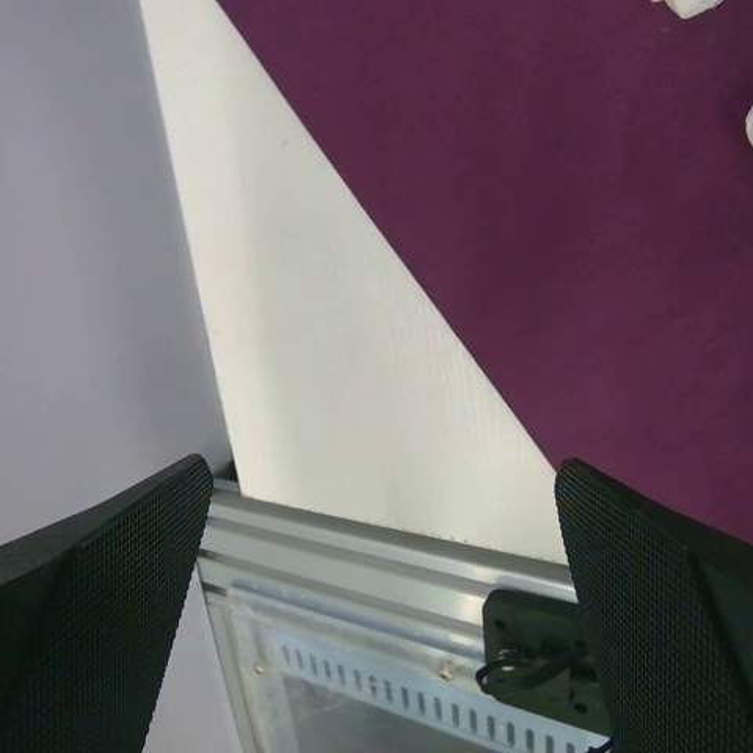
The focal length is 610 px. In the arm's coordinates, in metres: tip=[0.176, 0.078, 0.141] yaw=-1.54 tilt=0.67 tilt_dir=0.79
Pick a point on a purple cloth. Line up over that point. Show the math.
Purple cloth: pixel (549, 156)
Going straight down, the gripper lands at: (533, 325)
Offset right in the image: about 0.000 m
Offset up in the image: about 0.066 m
Image right, in the arm's axes = (cos(yaw), sin(yaw)) = (cos(-1.54), sin(-1.54)) = (0.031, -1.000)
Image up, in the arm's axes = (-sin(yaw), cos(yaw)) = (1.000, 0.031)
Move = offset right * image right + offset up * image up = 0.000 * (0.031, -1.000) + 0.066 * (1.000, 0.031) = (0.066, 0.002) m
Target = tip + move = (0.176, 0.078) + (0.066, 0.002) = (0.242, 0.080) m
Length of the move = sqrt(0.066^2 + 0.002^2) = 0.066 m
Lined up already (within 0.02 m)? 0.066 >= 0.02, so no
